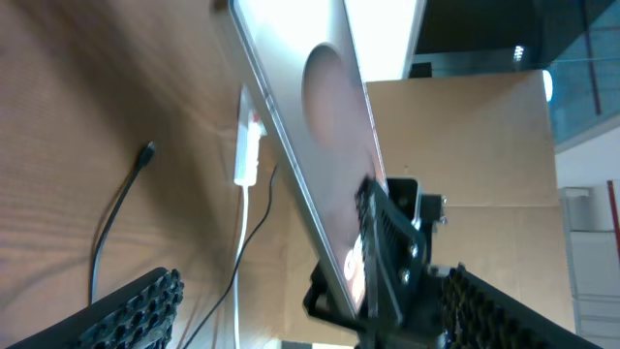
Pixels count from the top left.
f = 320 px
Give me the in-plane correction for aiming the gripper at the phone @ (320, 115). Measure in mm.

4 millimetres right; 35 millimetres up.

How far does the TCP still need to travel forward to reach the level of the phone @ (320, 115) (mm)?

64 millimetres.

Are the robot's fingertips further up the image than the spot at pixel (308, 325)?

Yes.

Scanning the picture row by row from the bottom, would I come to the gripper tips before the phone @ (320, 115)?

Yes.

